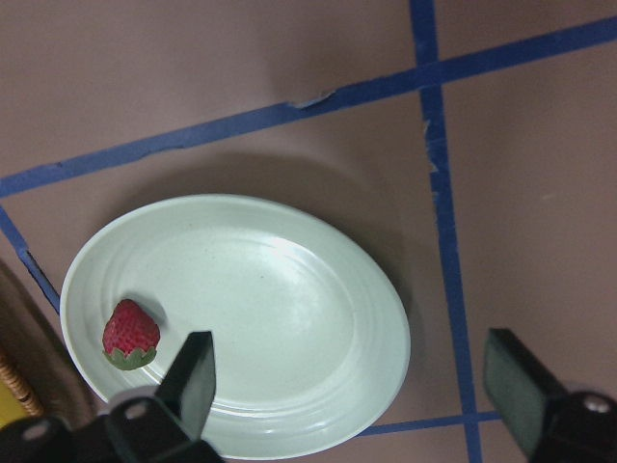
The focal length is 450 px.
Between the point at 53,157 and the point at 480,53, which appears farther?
the point at 53,157

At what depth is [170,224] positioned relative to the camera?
0.226m

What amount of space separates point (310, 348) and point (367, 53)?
6.74 inches

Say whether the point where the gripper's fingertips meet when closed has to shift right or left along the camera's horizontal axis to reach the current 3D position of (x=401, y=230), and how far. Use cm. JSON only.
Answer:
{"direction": "right", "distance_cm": 3.4}

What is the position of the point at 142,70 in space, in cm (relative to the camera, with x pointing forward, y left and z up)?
(20.4, 7.9, 7.2)

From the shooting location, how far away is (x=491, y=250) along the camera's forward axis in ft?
0.794

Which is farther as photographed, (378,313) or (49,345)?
(49,345)

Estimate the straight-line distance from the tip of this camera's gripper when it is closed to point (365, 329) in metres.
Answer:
0.100

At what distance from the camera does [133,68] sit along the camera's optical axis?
204 millimetres

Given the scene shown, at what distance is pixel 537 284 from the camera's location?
25.2cm

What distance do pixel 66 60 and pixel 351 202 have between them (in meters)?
0.148

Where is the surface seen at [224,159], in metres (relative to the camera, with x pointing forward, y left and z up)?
(0.223, 0.045, 0.035)

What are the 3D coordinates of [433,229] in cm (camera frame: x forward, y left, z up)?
(23.7, -6.2, 0.1)

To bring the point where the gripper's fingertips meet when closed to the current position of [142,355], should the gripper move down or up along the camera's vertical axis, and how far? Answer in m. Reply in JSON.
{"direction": "down", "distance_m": 0.033}

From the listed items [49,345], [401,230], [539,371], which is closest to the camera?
[539,371]

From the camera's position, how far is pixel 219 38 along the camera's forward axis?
195 millimetres

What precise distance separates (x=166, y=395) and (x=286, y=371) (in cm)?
18.6

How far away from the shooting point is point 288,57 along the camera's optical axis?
0.197 m

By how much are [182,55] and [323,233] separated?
0.338ft

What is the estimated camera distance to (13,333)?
29.5 centimetres

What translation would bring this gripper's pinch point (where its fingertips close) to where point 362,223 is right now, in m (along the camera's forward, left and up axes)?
(0.078, -0.013, 0.042)

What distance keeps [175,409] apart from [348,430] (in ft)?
0.677

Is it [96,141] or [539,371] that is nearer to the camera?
[539,371]

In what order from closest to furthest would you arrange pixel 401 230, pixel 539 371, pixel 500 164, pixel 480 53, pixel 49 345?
pixel 539 371 < pixel 480 53 < pixel 500 164 < pixel 401 230 < pixel 49 345

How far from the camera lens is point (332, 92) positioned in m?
0.204

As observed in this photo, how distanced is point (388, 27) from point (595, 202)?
135 millimetres

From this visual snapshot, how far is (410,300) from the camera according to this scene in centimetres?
26.2
